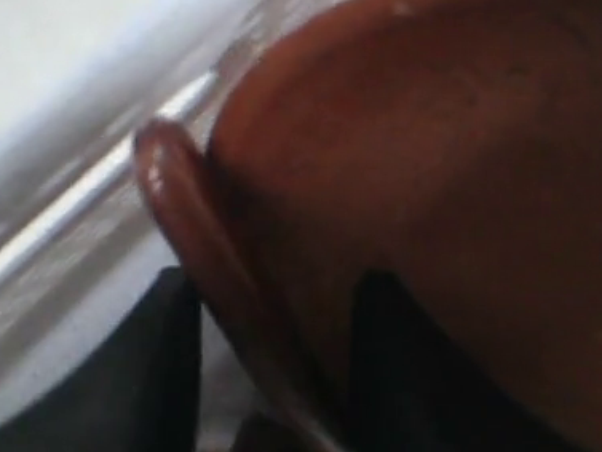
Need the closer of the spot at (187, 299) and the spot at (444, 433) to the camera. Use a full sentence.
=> Of the spot at (187, 299) and the spot at (444, 433), the lower depth value goes to the spot at (444, 433).
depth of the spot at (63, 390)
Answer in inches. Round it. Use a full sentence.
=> The z-distance from the camera to the spot at (63, 390) is 3 inches.
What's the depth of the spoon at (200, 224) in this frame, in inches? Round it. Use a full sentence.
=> Measured from the camera, the spoon at (200, 224) is 4 inches away.
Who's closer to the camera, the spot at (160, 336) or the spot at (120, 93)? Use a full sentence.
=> Looking at the spot at (160, 336) and the spot at (120, 93), what sits nearer the lens is the spot at (160, 336).
